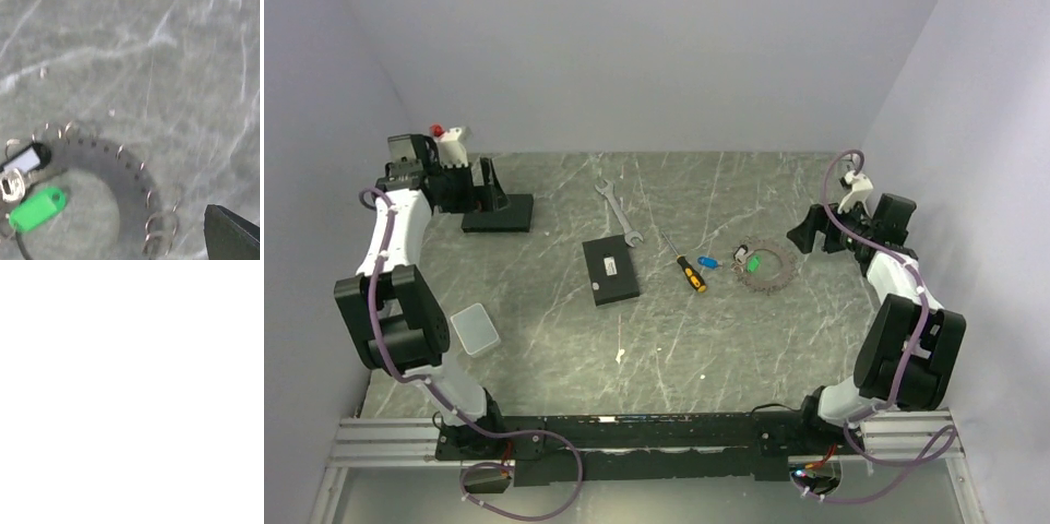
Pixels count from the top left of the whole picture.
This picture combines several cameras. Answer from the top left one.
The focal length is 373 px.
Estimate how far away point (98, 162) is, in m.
0.30
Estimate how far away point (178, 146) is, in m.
0.29
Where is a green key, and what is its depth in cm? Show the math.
Pixel: (36, 208)
Edges: (10, 226), (64, 192)
Size in the image = sqrt((64 - 10)^2 + (226 - 192)^2) = 64 px
True size ≈ 5.1 cm
Depth = focal length * true size / size in the image = 373 * 5.1 / 64 = 29.7 cm
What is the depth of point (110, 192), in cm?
29.3
